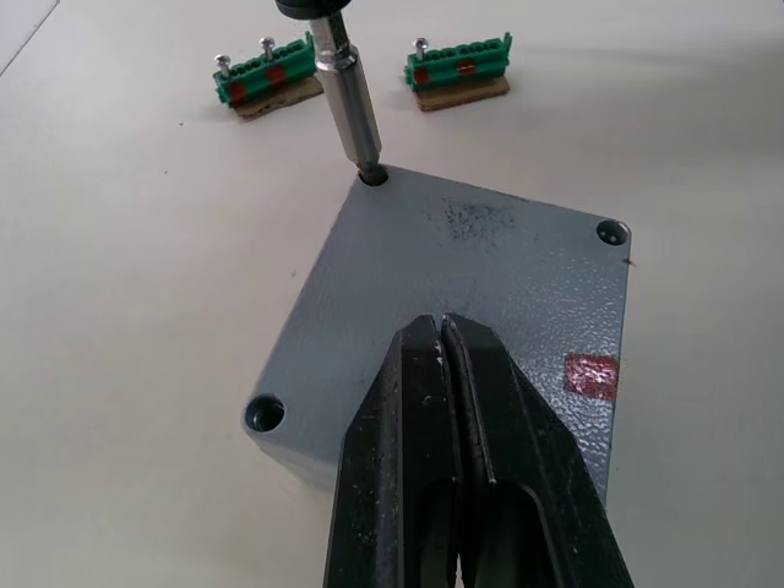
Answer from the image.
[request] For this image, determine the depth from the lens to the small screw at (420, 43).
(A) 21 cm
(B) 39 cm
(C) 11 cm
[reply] A
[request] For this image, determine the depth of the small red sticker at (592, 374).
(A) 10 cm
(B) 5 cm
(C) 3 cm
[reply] A
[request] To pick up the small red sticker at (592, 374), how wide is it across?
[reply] 1 cm
